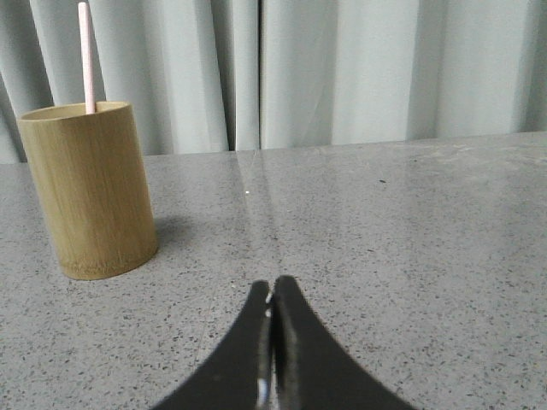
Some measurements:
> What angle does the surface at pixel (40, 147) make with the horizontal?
around 89°
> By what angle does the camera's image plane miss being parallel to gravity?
around 22°
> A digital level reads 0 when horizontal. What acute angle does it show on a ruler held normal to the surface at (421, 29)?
around 1°
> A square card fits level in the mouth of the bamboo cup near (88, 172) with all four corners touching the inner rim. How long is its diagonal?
around 8 cm
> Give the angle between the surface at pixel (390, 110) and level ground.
around 89°
